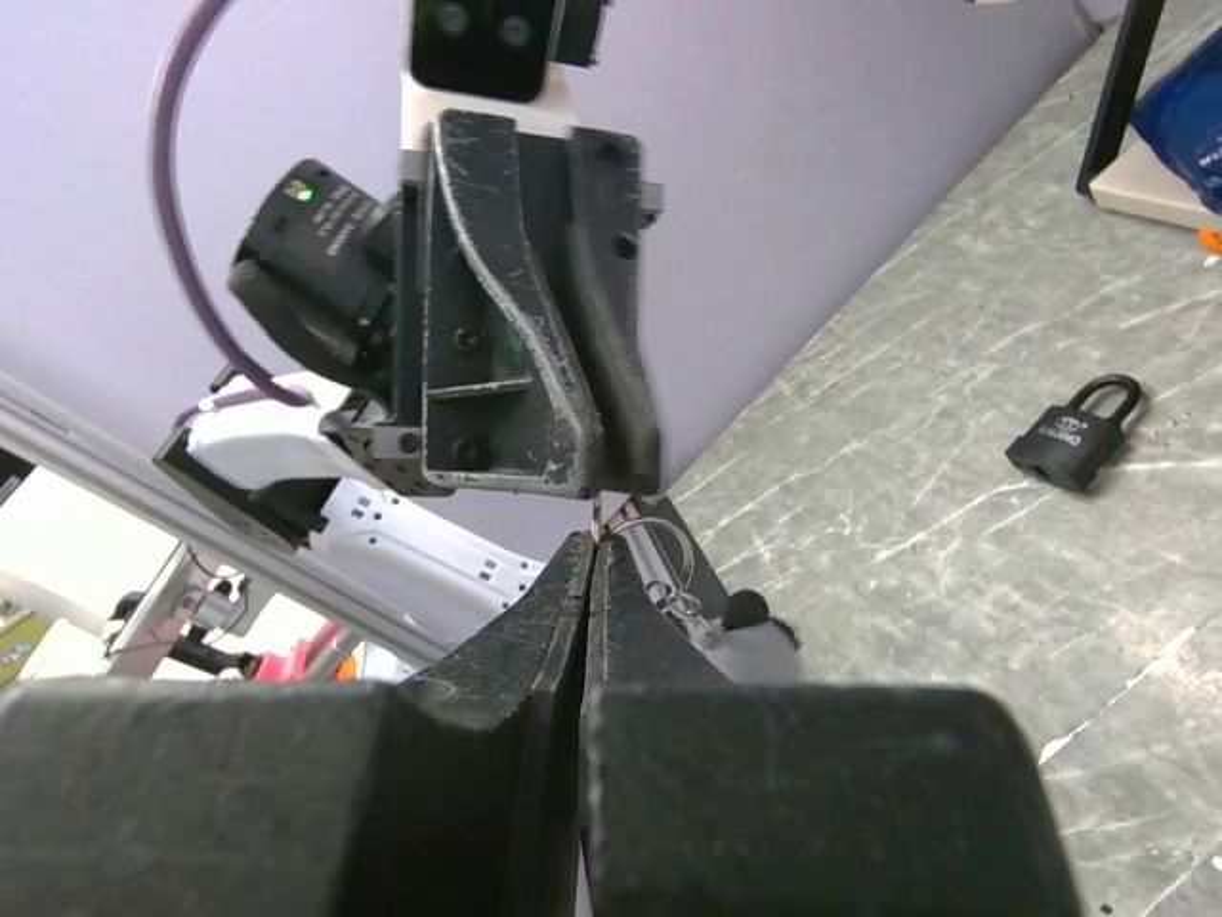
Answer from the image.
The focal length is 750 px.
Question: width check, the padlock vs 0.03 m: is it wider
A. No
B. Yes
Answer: B

